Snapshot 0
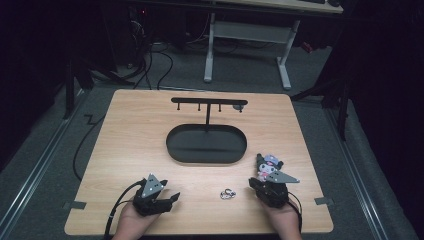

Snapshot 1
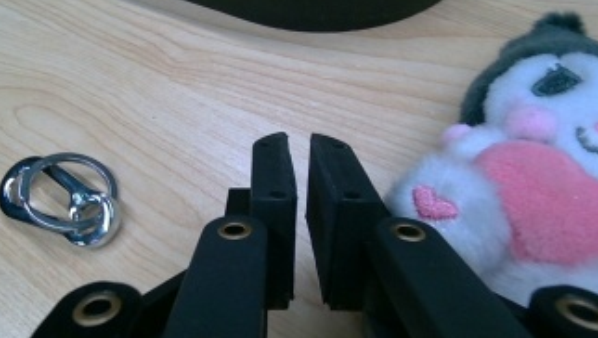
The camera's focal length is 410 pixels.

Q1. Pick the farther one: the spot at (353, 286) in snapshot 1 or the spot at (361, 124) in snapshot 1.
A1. spot at (361, 124) in snapshot 1

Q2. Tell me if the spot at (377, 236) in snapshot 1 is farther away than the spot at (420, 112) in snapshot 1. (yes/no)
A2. No.

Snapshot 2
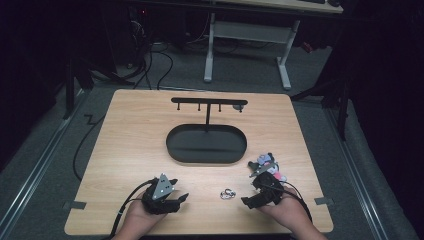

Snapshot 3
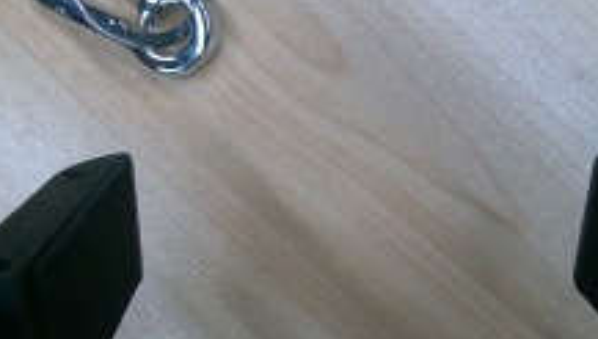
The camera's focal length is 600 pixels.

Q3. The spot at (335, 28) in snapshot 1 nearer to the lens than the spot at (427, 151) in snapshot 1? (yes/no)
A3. No.

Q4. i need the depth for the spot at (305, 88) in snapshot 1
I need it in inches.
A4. 6.4

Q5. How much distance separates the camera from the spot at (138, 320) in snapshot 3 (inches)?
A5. 4.9

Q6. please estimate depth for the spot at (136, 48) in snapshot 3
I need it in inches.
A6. 4.9

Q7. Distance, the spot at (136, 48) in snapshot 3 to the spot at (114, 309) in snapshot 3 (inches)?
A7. 2.3

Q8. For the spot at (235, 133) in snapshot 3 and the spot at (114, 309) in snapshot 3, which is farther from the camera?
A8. spot at (235, 133) in snapshot 3

